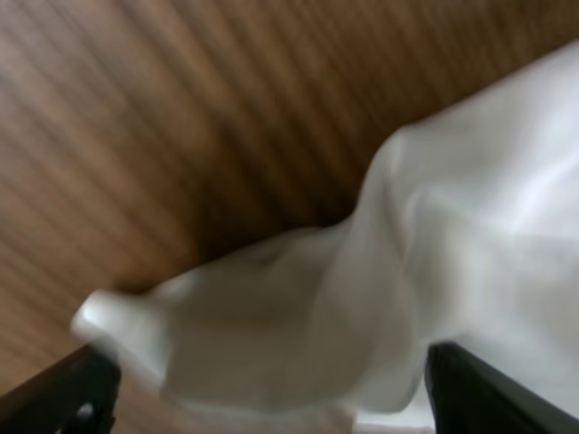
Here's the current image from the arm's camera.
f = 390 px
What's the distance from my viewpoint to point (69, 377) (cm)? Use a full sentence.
In this image, the depth of point (69, 377) is roughly 7.2 cm.
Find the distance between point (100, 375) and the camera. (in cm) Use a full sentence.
Looking through the camera, point (100, 375) is about 8.4 cm away.
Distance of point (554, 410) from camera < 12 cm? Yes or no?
Yes.
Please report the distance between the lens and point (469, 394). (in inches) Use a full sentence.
The estimated depth of point (469, 394) from the camera is 3.0 in.
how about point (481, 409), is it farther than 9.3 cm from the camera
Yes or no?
No.
